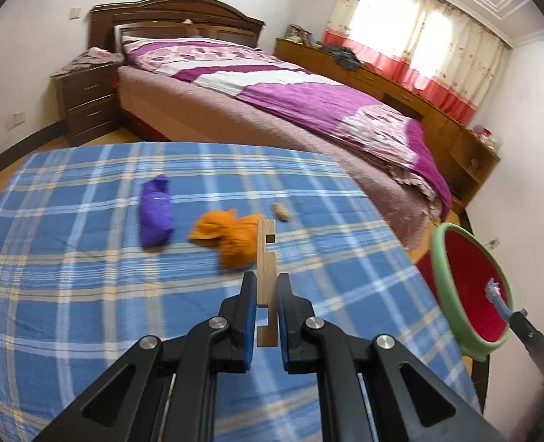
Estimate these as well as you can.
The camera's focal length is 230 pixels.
So how far away from us is the bed located at (309, 108) in this picture?
=> 758 mm.
Locate the blue plaid table and estimate the distance from the camera (millimeters).
=> (86, 272), 143 mm
At which pixel can you see a wooden cabinet, and how far away, in millimeters?
=> (438, 126), 2017 mm
